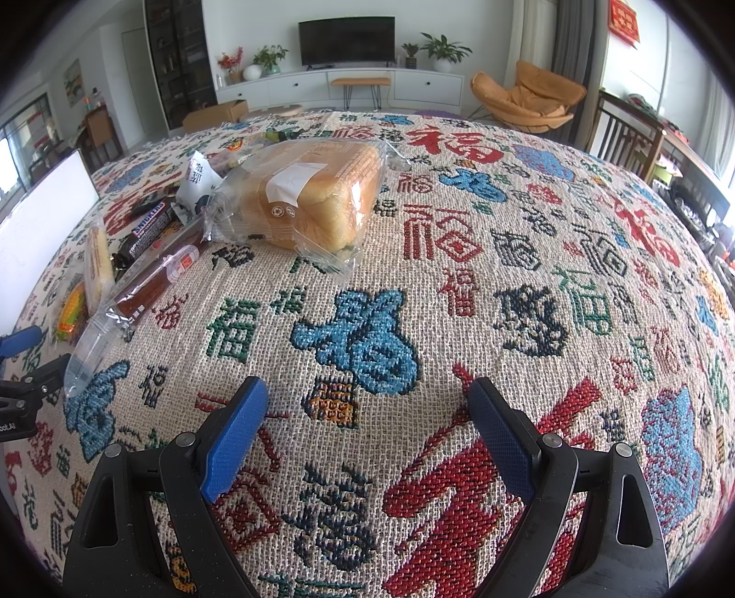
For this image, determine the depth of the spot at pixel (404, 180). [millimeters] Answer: 219 mm
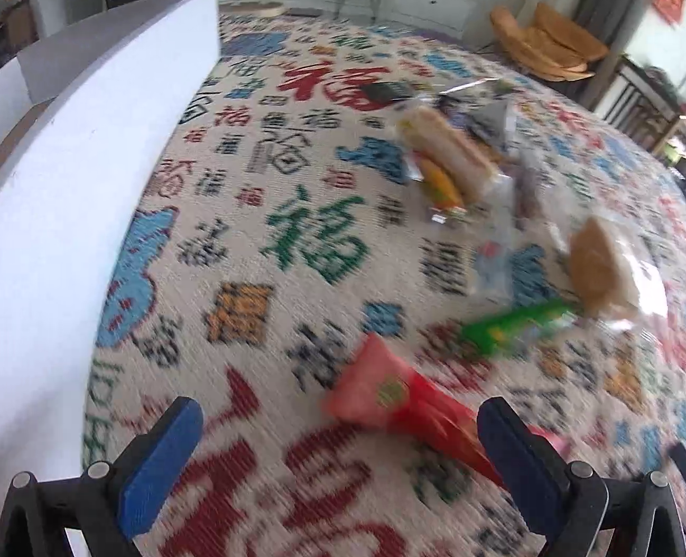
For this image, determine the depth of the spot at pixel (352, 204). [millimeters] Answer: 173 mm
